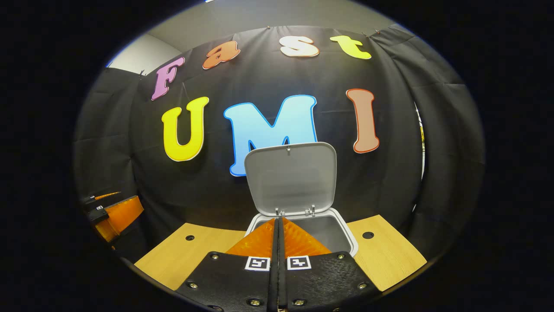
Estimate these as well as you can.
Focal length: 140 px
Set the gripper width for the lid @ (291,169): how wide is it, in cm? I'd put it at 18.6 cm.
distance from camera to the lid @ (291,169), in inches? It's about 11.0 in away.
